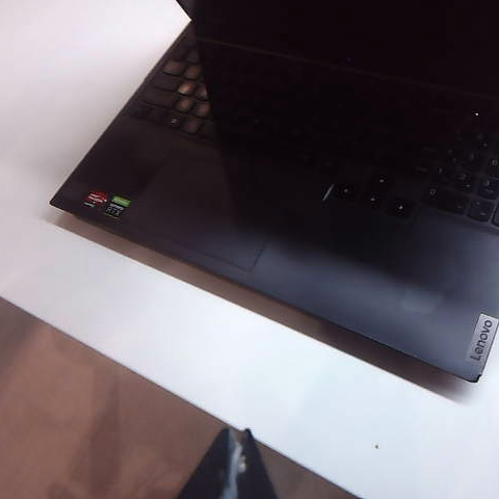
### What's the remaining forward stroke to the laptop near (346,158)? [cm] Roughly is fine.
Close to 29 cm.

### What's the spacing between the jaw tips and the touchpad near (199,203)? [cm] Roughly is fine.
The fingertips are 29 cm from the touchpad near (199,203).

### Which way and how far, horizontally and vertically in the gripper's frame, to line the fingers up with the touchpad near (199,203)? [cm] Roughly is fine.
Aligning the claw with the touchpad near (199,203) in the gripper frame takes 6 cm to the left and 8 cm down.

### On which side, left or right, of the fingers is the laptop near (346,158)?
Right for the laptop near (346,158).

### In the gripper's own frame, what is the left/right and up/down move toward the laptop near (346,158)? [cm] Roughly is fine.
To line the gripper up with the laptop near (346,158) in its own frame, it should move 6 cm to the right and 5 cm down.

